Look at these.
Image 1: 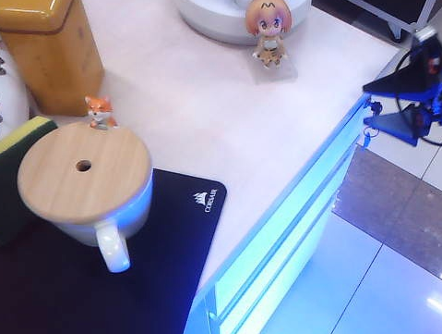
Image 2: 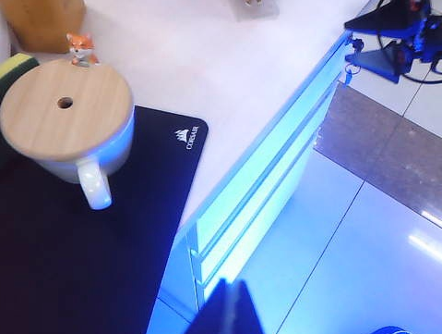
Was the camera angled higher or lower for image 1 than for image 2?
higher

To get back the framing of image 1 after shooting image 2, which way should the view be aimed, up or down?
up

